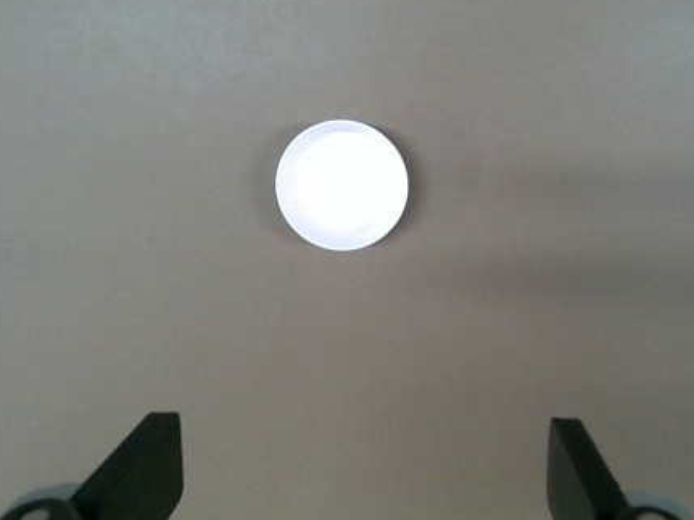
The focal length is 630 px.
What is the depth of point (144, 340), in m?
0.626
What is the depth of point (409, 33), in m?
0.580
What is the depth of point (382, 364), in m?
0.635
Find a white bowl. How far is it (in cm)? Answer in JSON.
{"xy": [342, 177], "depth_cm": 60.1}
